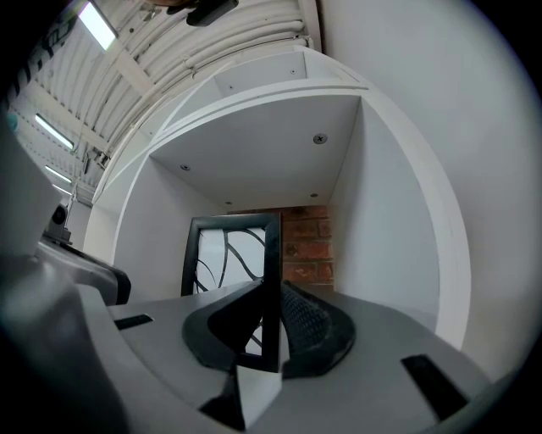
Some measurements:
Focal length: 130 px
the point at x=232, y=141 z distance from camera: 13.2 centimetres
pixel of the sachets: Sachets not found
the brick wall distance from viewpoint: 34.3 centimetres
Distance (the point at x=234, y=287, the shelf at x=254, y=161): 14.9 centimetres
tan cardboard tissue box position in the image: No tan cardboard tissue box in this image
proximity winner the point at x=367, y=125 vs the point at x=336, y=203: The point at x=367, y=125
